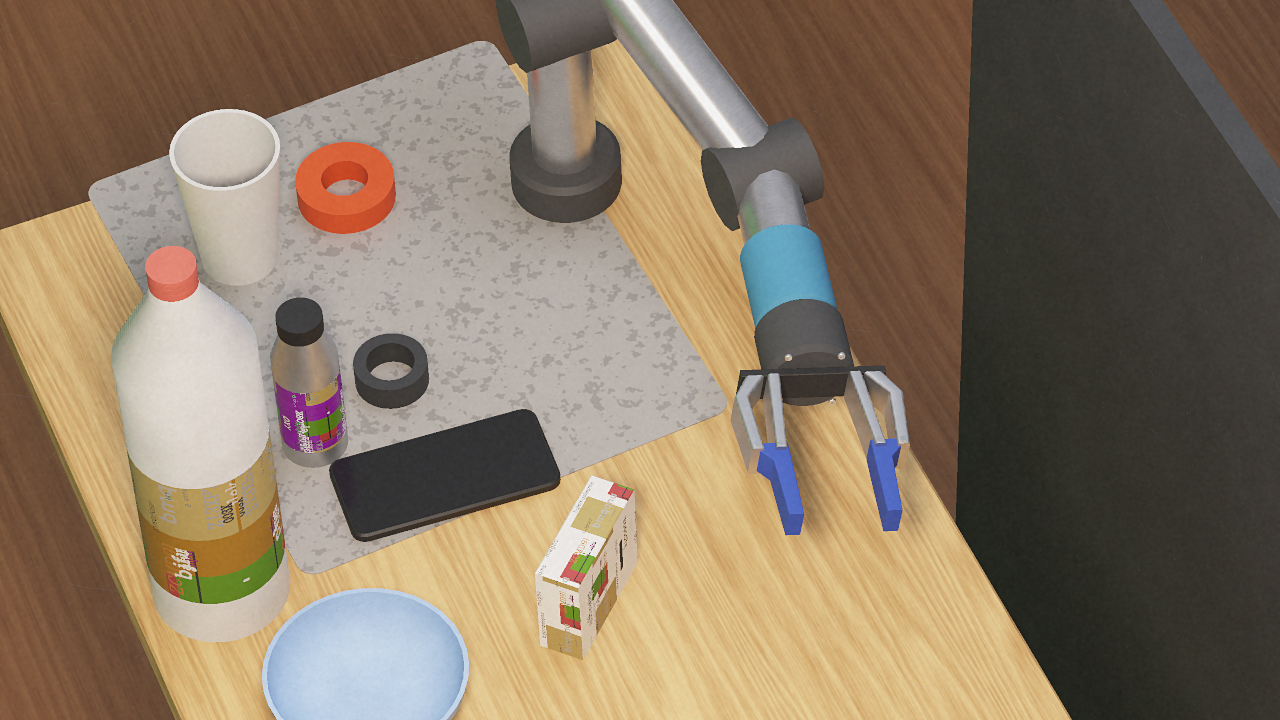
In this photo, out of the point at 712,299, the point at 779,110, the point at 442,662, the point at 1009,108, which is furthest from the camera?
the point at 779,110

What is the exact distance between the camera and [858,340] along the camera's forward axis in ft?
13.860

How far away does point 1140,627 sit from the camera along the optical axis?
143.12 inches

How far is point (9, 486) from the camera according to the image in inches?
163.26

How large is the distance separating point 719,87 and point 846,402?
0.240 m

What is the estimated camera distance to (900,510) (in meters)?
2.957

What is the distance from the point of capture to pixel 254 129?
3201mm

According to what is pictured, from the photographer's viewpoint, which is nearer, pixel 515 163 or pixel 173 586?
pixel 173 586

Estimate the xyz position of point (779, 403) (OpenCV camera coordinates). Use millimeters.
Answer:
(87, 27, 3003)

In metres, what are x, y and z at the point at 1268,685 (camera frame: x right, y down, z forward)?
(0.443, 0.229, 3.406)

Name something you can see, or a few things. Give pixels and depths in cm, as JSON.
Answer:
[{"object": "bottle", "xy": [200, 456], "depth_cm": 290.9}, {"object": "cup", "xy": [230, 192], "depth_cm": 315.5}]

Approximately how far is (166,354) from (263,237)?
360 mm

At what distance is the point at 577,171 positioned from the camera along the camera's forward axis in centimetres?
325.1

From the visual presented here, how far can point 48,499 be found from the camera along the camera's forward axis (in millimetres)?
4136

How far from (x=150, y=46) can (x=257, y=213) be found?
1.325 m

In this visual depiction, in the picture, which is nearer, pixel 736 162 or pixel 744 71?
pixel 736 162

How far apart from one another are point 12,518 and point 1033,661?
1.352 metres

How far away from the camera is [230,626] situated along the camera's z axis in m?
3.040
